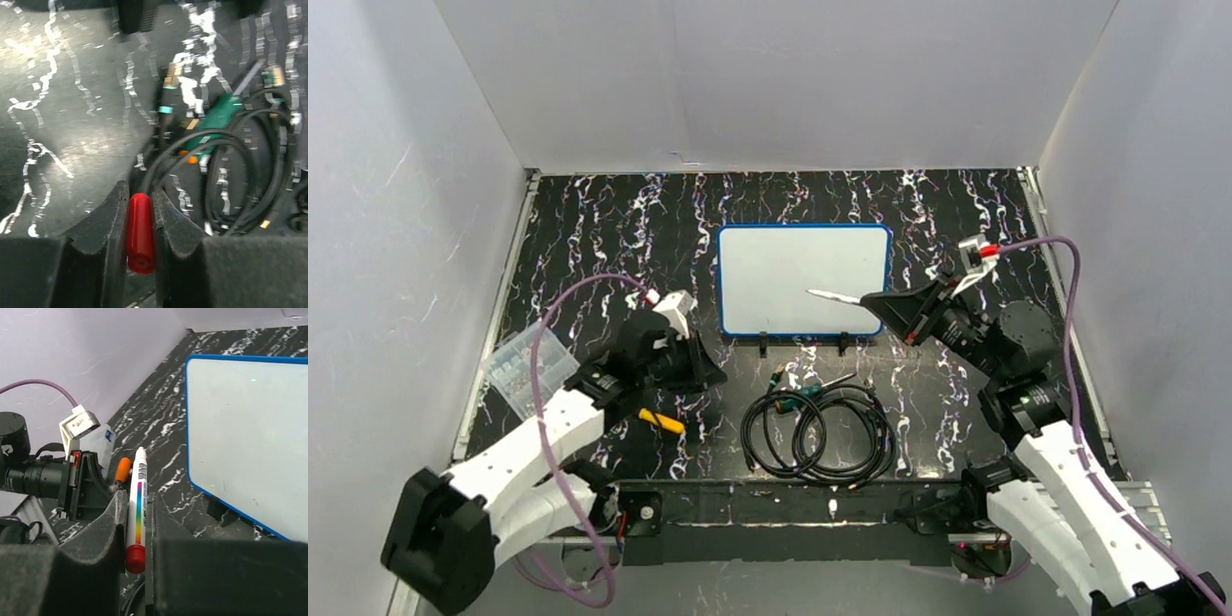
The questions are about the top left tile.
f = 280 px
Q1. Where along the depth axis is the point at (252, 105), counting from the camera? Answer in mm.
A1. About 327 mm.

Q2. what depth is the red marker cap @ (140, 231) at
Answer in mm.
A2. 106 mm.

Q3. What's the camera's distance to the point at (104, 106)? Answer in mm.
A3. About 216 mm.

